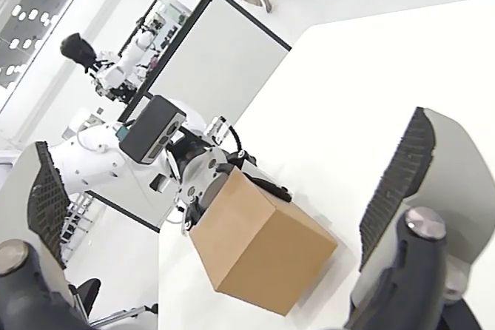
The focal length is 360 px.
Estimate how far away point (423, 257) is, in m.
0.066
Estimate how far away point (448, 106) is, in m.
0.322
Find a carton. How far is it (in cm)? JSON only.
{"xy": [261, 254], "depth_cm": 27.7}
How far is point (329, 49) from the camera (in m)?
0.655
